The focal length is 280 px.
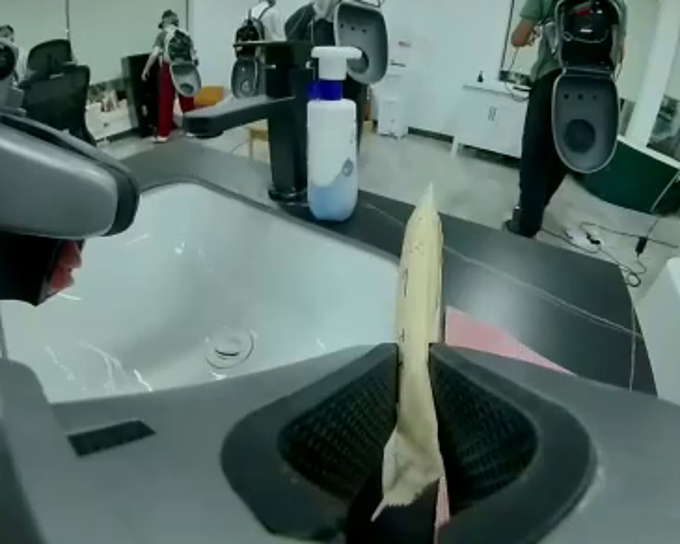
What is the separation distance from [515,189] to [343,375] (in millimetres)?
2588

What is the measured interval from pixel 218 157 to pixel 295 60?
27.7 centimetres

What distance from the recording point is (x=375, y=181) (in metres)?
2.267

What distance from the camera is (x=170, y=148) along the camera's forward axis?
519 millimetres

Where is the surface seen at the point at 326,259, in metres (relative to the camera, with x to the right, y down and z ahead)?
(-0.014, -0.012, 0.297)

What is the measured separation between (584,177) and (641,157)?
637 mm

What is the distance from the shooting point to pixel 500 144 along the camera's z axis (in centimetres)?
227.9

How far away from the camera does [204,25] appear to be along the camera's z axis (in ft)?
10.375

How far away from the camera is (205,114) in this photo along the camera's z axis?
216 mm

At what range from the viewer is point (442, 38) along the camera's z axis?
223.1 centimetres

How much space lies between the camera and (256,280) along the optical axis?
0.367 meters

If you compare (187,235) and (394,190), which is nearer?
(187,235)

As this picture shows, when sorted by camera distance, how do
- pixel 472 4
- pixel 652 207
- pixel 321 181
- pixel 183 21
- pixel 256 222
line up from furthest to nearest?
1. pixel 183 21
2. pixel 472 4
3. pixel 652 207
4. pixel 256 222
5. pixel 321 181

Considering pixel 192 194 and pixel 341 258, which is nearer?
pixel 341 258

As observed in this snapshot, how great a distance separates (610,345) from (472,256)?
14.6cm

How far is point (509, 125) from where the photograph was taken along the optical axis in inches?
82.69

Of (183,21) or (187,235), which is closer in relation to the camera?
(187,235)

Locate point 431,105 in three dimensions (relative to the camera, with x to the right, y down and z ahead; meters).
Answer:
(0.983, -1.887, 2.732)

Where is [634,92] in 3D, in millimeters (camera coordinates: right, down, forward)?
(2855, -1670, 1451)

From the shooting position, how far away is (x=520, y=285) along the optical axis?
0.724ft

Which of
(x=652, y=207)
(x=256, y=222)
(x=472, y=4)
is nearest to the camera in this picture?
(x=256, y=222)

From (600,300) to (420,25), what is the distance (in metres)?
3.455

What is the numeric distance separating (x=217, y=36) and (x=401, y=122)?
3248mm
